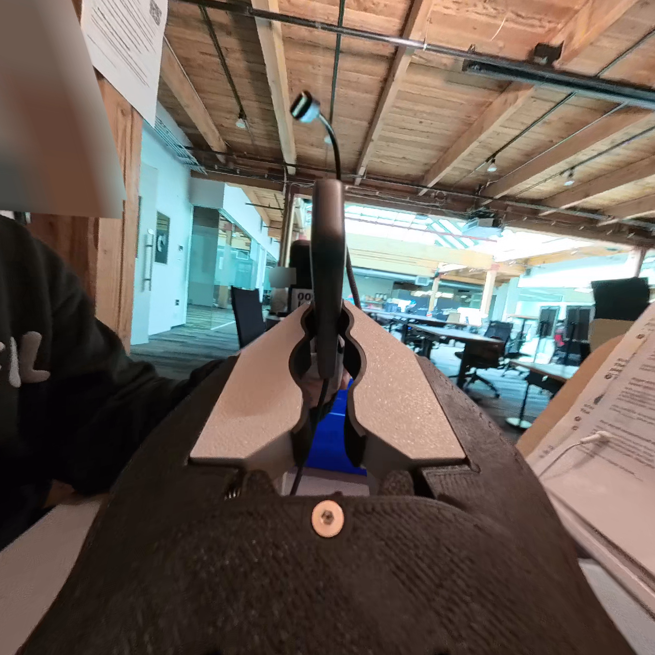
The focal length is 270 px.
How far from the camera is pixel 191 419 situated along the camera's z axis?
0.072 metres

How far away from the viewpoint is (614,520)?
0.778 ft

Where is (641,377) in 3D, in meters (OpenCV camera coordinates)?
(0.333, 0.053, 0.291)

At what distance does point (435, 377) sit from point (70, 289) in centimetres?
46.1

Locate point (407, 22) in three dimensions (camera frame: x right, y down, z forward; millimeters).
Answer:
(692, -2624, 2366)

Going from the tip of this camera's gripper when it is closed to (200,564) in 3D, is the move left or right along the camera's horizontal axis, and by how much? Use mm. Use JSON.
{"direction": "left", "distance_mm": 20}

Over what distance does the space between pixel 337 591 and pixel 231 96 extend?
4.957 metres

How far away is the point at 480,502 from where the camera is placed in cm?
5.6

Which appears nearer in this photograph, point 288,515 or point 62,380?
point 288,515

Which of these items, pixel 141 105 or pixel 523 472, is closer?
pixel 523 472

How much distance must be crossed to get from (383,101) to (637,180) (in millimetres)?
3775

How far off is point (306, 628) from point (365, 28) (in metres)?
3.712

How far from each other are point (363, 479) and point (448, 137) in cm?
477.7

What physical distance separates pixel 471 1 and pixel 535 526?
3.537 m

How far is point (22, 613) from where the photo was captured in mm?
218

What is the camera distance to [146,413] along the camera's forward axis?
35.3 centimetres

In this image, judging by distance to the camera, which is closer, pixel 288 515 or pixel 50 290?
pixel 288 515

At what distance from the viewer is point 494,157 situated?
160.62 inches

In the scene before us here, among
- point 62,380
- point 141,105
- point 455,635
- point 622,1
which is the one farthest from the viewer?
point 622,1

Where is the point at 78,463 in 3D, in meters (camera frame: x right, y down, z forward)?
(-0.300, 0.164, 0.331)

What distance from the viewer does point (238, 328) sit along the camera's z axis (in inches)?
53.91

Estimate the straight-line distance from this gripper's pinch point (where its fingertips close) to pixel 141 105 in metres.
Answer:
1.091

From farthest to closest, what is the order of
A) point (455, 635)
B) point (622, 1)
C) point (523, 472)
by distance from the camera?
point (622, 1) → point (523, 472) → point (455, 635)

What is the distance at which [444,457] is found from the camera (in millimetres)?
64

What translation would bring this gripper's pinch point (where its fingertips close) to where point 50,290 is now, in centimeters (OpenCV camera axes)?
(-34.1, -3.1, 18.5)

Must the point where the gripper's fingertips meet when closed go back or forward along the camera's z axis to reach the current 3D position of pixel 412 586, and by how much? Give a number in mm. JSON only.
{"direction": "back", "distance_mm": 111}

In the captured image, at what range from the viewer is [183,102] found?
349.6 cm
